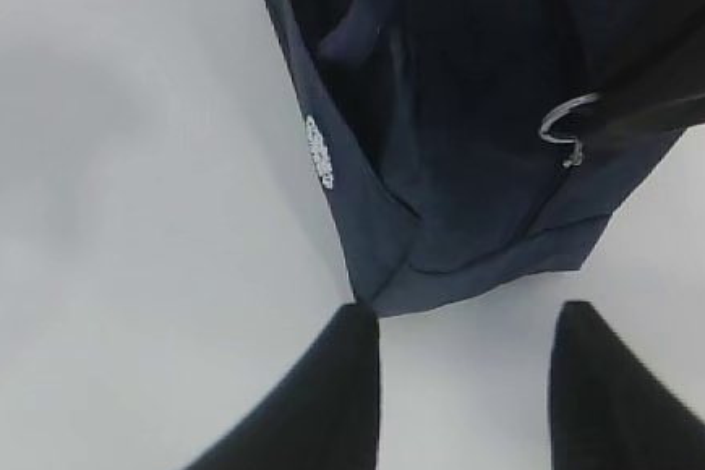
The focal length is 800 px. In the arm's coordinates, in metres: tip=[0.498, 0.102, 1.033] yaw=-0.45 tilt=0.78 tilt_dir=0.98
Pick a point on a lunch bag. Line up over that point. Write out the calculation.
Lunch bag: pixel (436, 31)
Where the gripper would land: (379, 447)
Gap right in the image ≈ 0.005 m
Gap up in the image ≈ 0.110 m
Image right, in the arm's axes = (cos(yaw), sin(yaw)) = (cos(-0.45), sin(-0.45)) = (0.900, -0.435)
Image up, in the arm's axes = (-sin(yaw), cos(yaw)) = (0.435, 0.900)
Move = gap right · image right + gap up · image up = 0.005 · (0.900, -0.435) + 0.110 · (0.435, 0.900) = (0.052, 0.097) m
New position = tip + move = (0.498, 0.102) + (0.052, 0.097) = (0.550, 0.199) m
Distance to move = √(0.052² + 0.097²) = 0.110 m
Lined up before moving (within 0.02 m)? 0.110 ≥ 0.02, so no
